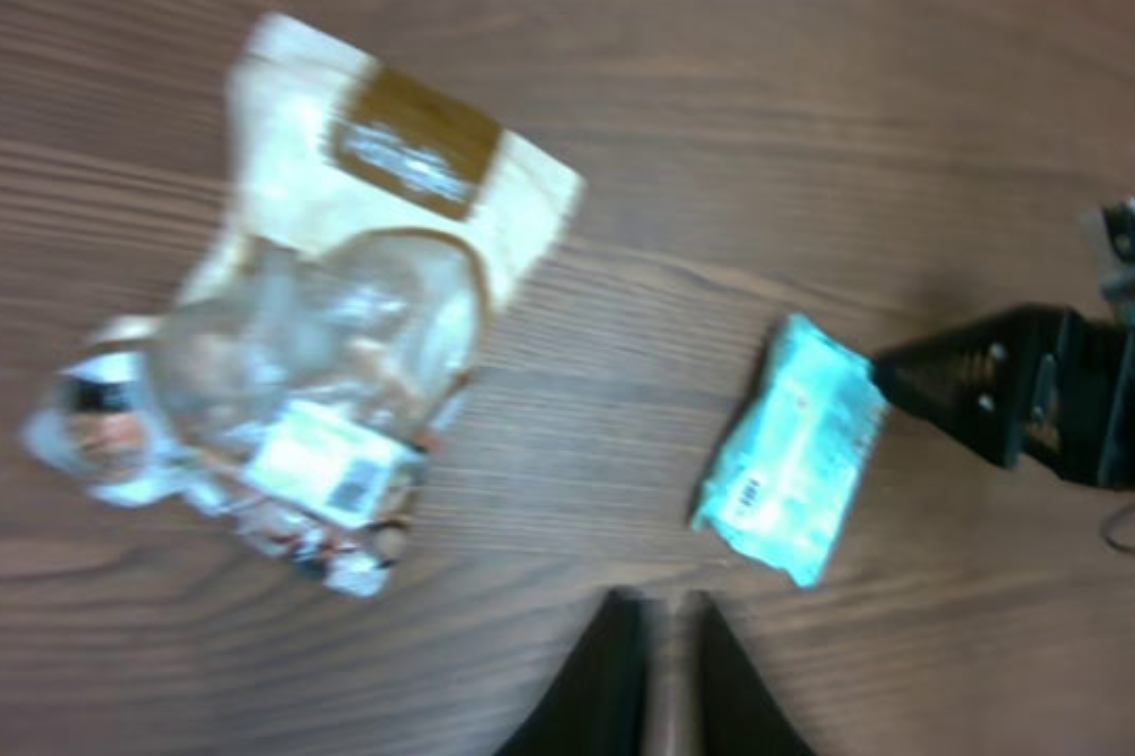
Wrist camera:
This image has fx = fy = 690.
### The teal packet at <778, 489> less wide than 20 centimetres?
Yep.

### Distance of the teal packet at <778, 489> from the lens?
About 35.5 centimetres.

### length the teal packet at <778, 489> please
About 12.3 centimetres.

